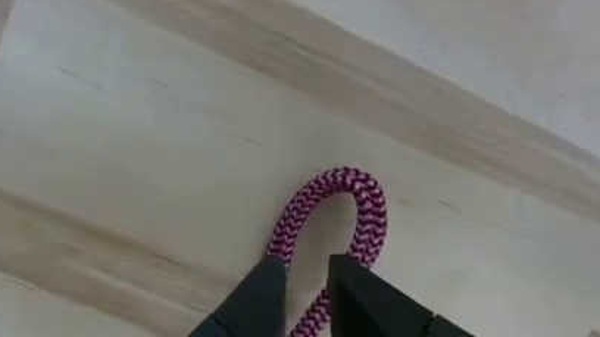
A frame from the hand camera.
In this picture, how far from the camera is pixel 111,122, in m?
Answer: About 0.13 meters.
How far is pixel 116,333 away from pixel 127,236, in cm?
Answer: I get 3 centimeters.
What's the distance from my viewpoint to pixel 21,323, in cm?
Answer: I'd say 13 centimeters.
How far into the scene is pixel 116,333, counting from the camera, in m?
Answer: Roughly 0.14 meters.
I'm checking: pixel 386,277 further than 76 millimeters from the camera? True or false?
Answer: true
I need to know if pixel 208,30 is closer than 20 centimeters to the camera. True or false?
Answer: true
